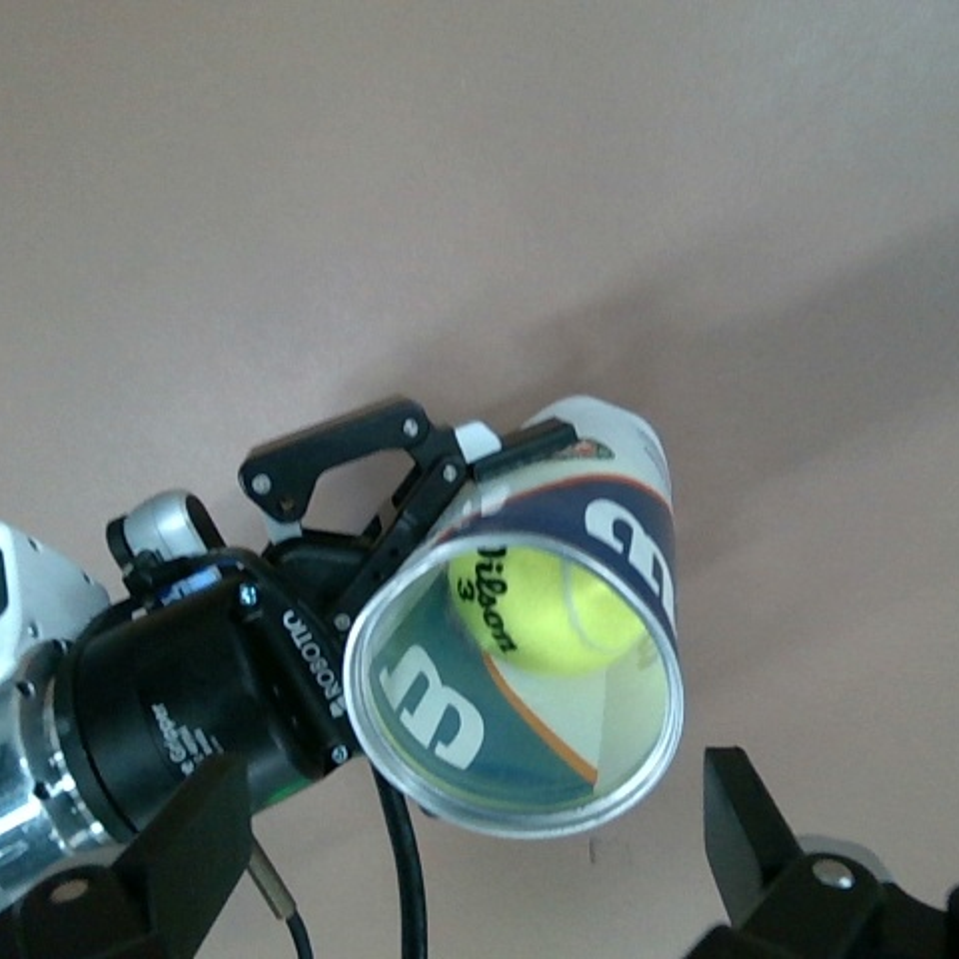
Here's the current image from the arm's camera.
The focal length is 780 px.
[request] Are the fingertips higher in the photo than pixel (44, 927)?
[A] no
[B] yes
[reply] B
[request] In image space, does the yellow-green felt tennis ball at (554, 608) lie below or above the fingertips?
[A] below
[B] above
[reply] B
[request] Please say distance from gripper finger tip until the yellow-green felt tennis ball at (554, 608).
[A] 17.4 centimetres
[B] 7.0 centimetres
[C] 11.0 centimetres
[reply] B
